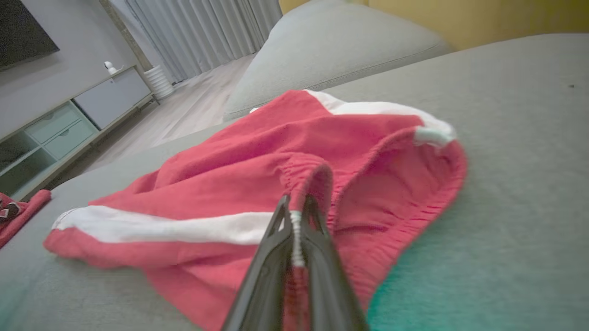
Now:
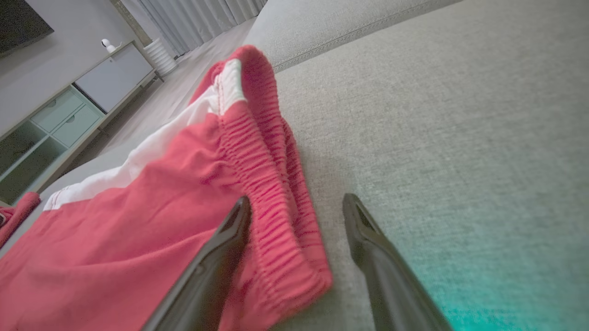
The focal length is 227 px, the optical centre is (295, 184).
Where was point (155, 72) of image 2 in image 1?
[153, 96]
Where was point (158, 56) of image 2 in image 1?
[157, 81]
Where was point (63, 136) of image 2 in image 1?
[54, 148]
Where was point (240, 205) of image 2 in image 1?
moved
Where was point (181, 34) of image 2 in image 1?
[181, 63]
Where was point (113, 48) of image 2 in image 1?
[114, 70]
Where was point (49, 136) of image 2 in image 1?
[40, 147]
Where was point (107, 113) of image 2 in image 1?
[101, 130]
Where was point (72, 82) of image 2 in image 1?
[72, 98]
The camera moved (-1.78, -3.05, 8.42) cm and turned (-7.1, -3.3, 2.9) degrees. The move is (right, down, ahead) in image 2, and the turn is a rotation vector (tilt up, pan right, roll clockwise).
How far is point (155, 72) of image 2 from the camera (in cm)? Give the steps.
In image 1: (153, 96)
Lens distortion: small
Without the rotation = (153, 96) rotated by (7.1, 3.3, -2.9) degrees = (158, 73)
Parallax in x = 158 - 155 = 3 px, too small to triangulate
Depth ~ 255.4 cm
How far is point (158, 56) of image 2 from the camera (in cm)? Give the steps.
In image 1: (157, 81)
Lens distortion: small
Without the rotation = (157, 81) rotated by (7.1, 3.3, -2.9) degrees = (160, 56)
Parallax in x = 160 - 158 = 2 px, too small to triangulate
Depth ~ 266.0 cm
